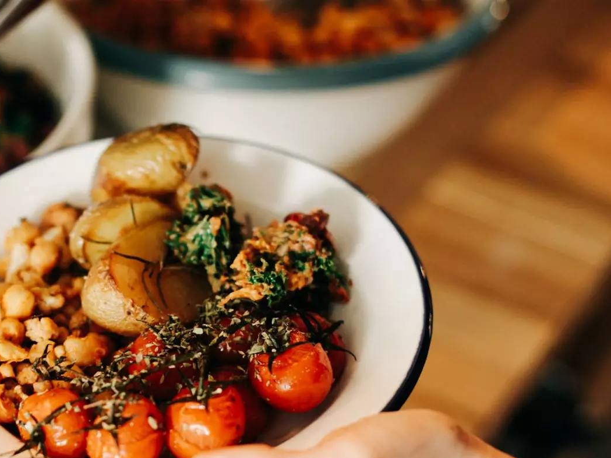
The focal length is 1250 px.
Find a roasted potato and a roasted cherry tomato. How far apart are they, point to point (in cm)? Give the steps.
Roasted potato: at (141, 284), depth ≈ 49.9 cm
Roasted cherry tomato: at (293, 377), depth ≈ 47.1 cm
Offset in the image plane ≈ 6.8 cm
Depth offset = 49.9 - 47.1 = 2.8 cm
Straight-line distance = sqrt(offset in the image plane^2 + depth offset^2) = sqrt(6.8^2 + 2.8^2) = 7.4 cm
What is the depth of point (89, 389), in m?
0.481
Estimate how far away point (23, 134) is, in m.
0.644
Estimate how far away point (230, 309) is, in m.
0.497
